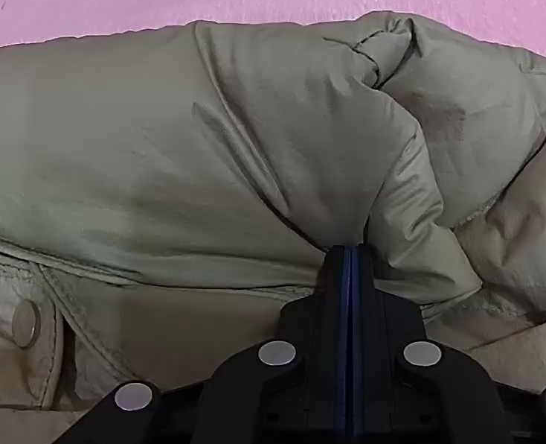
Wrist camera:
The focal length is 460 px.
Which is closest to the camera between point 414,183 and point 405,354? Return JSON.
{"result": "point 405,354"}
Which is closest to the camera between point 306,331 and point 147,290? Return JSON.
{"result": "point 306,331"}
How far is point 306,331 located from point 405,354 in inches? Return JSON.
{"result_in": 0.8}
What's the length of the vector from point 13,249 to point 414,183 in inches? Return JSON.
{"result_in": 4.2}
